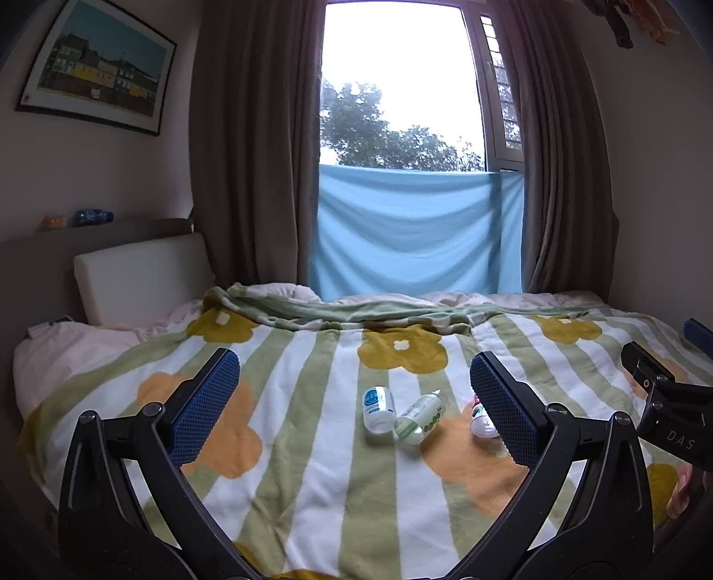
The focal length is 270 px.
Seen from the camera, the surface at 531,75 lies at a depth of 35.2 inches.
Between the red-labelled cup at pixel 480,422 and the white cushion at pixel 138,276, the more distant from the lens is the white cushion.
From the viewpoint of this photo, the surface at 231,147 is 40.9 inches away.
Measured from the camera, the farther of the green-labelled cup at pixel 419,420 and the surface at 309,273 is the surface at 309,273.
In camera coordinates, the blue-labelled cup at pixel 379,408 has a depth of 17.3 inches.
